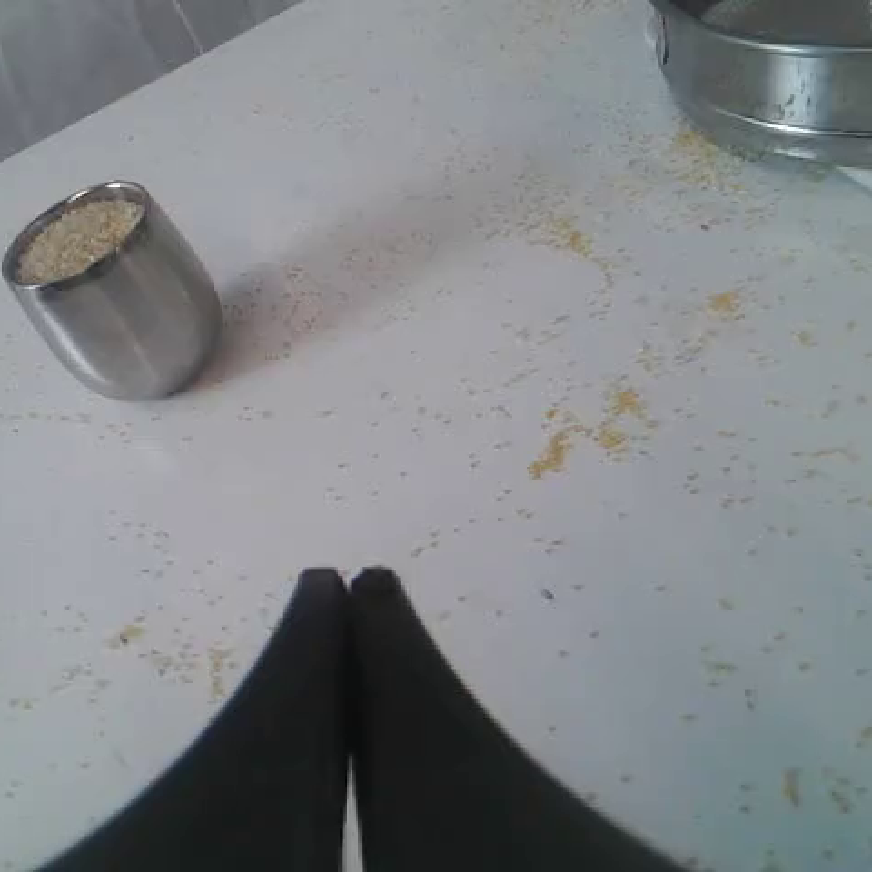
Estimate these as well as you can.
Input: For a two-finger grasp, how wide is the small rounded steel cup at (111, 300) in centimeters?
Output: 7.0 centimetres
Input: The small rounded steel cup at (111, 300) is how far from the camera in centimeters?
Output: 34.4 centimetres
